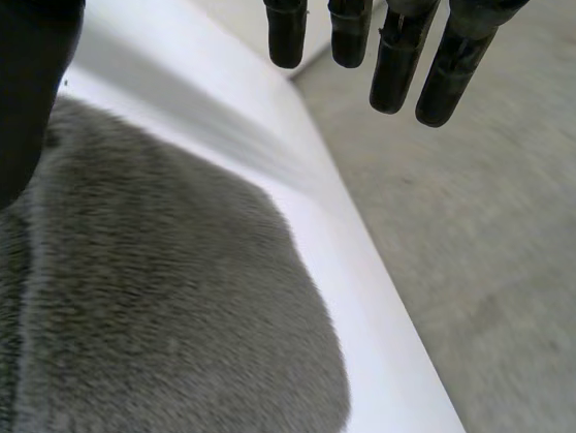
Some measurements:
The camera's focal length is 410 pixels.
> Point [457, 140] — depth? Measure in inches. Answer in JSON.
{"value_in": 26.2}
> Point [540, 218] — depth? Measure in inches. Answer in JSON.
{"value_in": 22.6}
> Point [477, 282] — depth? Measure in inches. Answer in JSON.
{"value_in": 23.7}
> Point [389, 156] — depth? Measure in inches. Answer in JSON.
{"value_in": 28.6}
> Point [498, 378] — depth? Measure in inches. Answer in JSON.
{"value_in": 22.1}
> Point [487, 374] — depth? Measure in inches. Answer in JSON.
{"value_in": 22.4}
